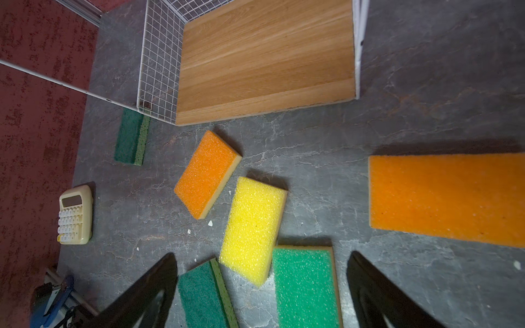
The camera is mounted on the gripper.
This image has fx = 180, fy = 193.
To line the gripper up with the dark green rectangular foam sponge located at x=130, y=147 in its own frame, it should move 26.1cm to the left and 6.2cm down.
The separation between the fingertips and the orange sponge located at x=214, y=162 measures 20.3cm.
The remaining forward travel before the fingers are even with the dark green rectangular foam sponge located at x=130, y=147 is 28.9cm.
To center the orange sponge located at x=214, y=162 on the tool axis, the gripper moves 6.5cm to the left and 4.2cm down.
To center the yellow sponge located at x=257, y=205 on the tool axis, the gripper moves 0.1cm to the right and 7.0cm down.
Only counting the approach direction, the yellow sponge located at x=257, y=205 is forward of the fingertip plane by 12.6cm.
